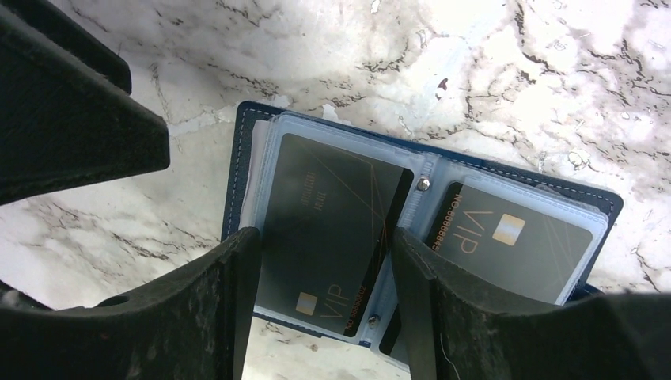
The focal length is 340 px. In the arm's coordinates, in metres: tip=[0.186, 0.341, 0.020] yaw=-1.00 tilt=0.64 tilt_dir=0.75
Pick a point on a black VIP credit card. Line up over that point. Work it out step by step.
Black VIP credit card: at (339, 190)
Spot straight below the gripper: (325, 235)
Gap right in the picture ≈ 0.007 m
Gap up in the picture ≈ 0.022 m
Picture right, in the arm's axes = (cos(yaw), sin(yaw)) = (cos(-1.00), sin(-1.00)) = (0.540, -0.841)
Picture up, in the arm's axes = (-sin(yaw), cos(yaw)) = (0.841, 0.540)
Move = gap right · picture right + gap up · picture up = 0.007 · (0.540, -0.841) + 0.022 · (0.841, 0.540) = (0.022, 0.006) m
Target = tip + move = (0.186, 0.341) + (0.022, 0.006) = (0.208, 0.347) m
Length of the move = √(0.022² + 0.006²) = 0.023 m
Lined up already (within 0.02 m)? 0.023 ≥ 0.02, so no
